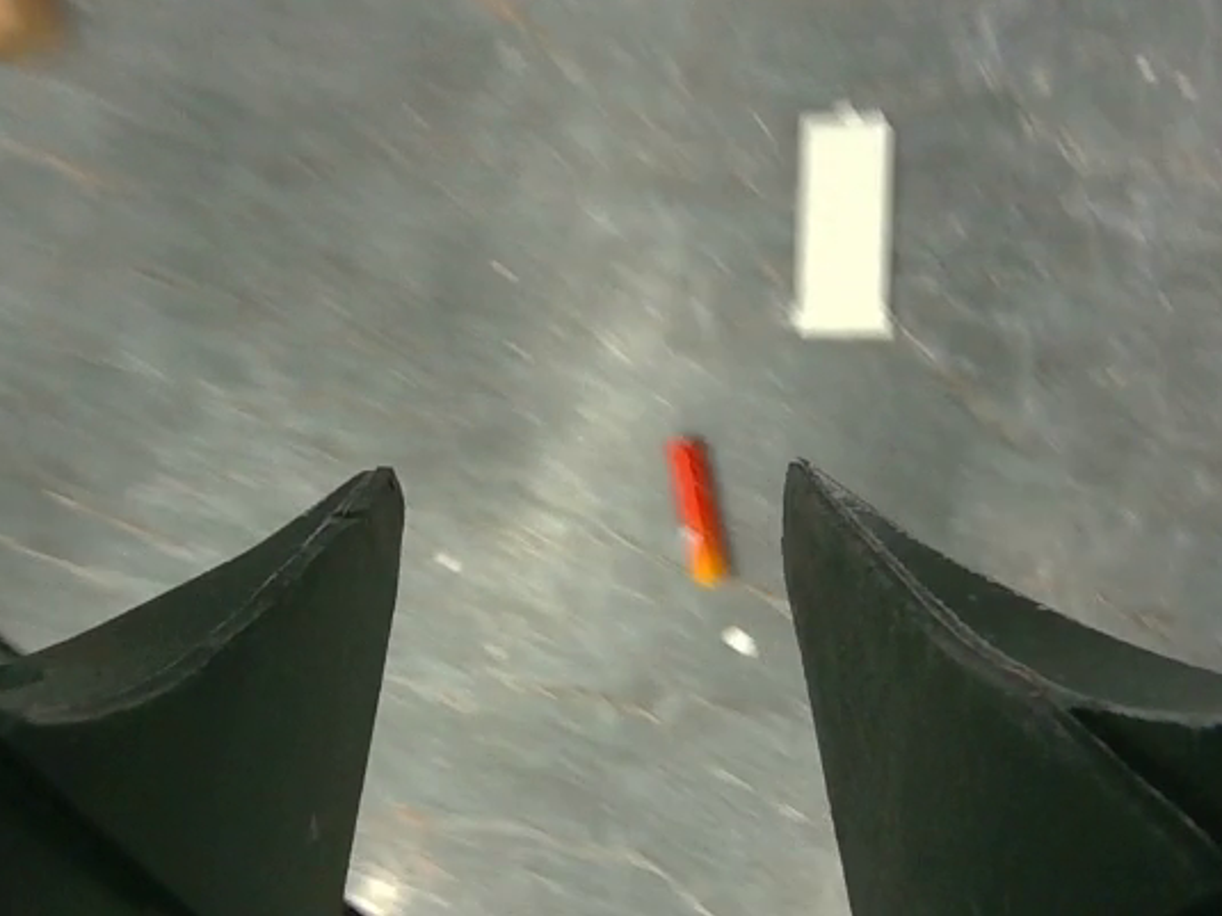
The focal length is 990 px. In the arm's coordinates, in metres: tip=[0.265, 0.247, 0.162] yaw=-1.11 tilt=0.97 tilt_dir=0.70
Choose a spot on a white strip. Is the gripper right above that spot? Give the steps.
White strip: pixel (841, 309)
Where the gripper would land: (761, 456)
Error right in the image ≈ 0.024 m
Error up in the image ≈ 0.043 m
Image right, in the arm's axes = (cos(yaw), sin(yaw)) = (cos(-1.11), sin(-1.11)) = (0.445, -0.896)
Image up, in the arm's axes = (-sin(yaw), cos(yaw)) = (0.896, 0.445)
Move = error right × image right + error up × image up = 0.024 × (0.445, -0.896) + 0.043 × (0.896, 0.445) = (0.049, -0.002) m
Target = tip + move = (0.265, 0.247) + (0.049, -0.002) = (0.314, 0.245) m
Length of the move = √(0.049² + (-0.002)²) = 0.049 m
Lined up (within 0.02 m)? 0.049 ≥ 0.02, so no
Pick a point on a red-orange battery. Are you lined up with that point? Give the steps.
Red-orange battery: pixel (706, 560)
Where the gripper would land: (761, 456)
Error right in the image ≈ -0.016 m
Error up in the image ≈ -0.030 m
Image right, in the arm's axes = (cos(yaw), sin(yaw)) = (cos(-1.11), sin(-1.11)) = (0.445, -0.896)
Image up, in the arm's axes = (-sin(yaw), cos(yaw)) = (0.896, 0.445)
Move = error right × image right + error up × image up = -0.016 × (0.445, -0.896) + (-0.030) × (0.896, 0.445) = (-0.034, 0.001) m
Target = tip + move = (0.265, 0.247) + (-0.034, 0.001) = (0.231, 0.248) m
Length of the move = √((-0.034)² + 0.001²) = 0.034 m
Lined up (within 0.02 m)? 0.034 ≥ 0.02, so no
